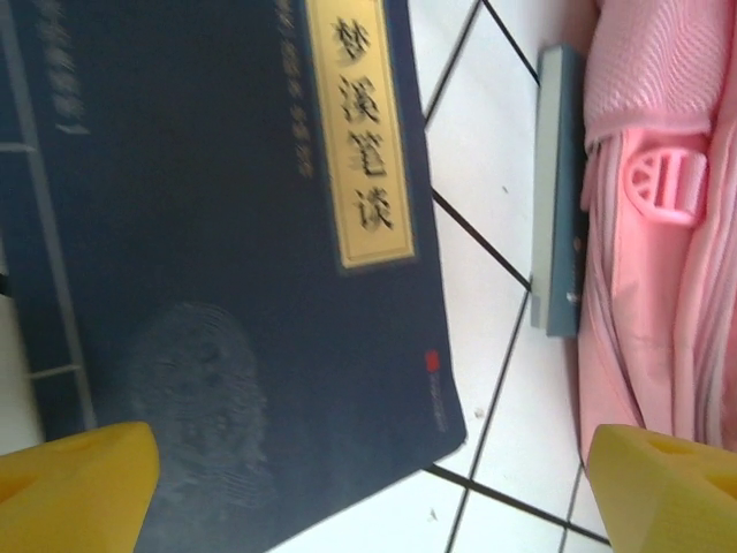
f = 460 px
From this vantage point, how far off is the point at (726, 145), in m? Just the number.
0.198
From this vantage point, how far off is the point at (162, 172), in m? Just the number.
0.113
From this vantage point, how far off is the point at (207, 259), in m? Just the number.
0.121
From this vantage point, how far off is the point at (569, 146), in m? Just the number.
0.228
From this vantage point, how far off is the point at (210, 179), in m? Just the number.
0.120
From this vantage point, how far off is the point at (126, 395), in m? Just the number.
0.109
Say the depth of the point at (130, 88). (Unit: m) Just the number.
0.108
